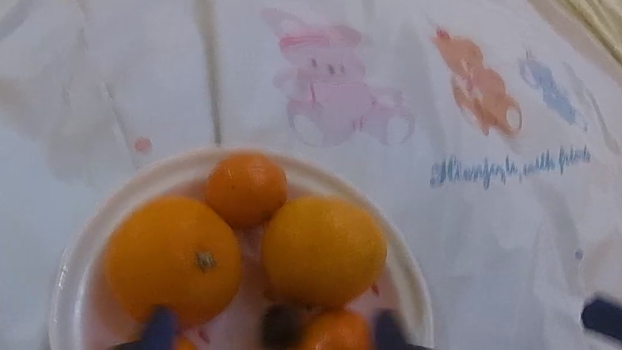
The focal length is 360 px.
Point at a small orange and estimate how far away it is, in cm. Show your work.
Position in the image: (246, 189)
Edges: (218, 162), (273, 213)
Span in pixels = sqrt((273 - 218)^2 + (213 - 162)^2) = 75 px
Actual span ≈ 3.8 cm
Depth = focal length * actual span / span in pixels = 360 * 3.8 / 75 = 18.2 cm
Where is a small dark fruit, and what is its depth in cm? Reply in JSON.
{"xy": [281, 324], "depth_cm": 16.6}
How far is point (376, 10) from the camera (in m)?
0.308
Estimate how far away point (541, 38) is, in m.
0.397
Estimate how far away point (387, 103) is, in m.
0.261
